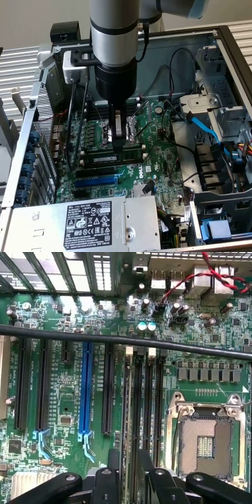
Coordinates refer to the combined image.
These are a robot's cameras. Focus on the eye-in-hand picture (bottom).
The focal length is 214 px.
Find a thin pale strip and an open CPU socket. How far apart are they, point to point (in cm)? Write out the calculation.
Thin pale strip: pixel (128, 407), depth: about 20.4 cm
Open CPU socket: pixel (206, 439), depth: about 20.2 cm
Difference in the image plane: about 8.1 cm
Depth difference = 20.4 - 20.2 = 0.2 cm
Straight-line distance = sqrt(difference in the image plane^2 + depth difference^2) = sqrt(8.1^2 + 0.2^2) = 8.1 cm
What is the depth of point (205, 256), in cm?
10.4
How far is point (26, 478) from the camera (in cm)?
19.6
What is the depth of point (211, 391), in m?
0.206
